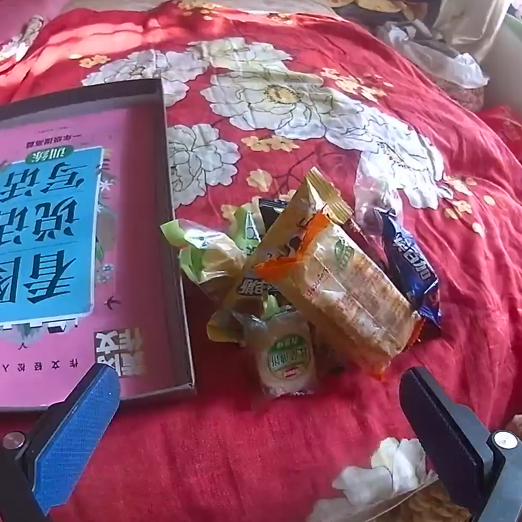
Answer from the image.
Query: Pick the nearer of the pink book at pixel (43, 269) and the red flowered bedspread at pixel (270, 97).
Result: The pink book.
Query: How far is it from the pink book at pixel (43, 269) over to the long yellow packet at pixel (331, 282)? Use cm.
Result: 19.9 centimeters.
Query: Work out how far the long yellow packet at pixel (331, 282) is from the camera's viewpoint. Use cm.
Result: 16.3 centimeters.
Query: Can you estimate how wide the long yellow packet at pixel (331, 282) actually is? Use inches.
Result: 1.8 inches.
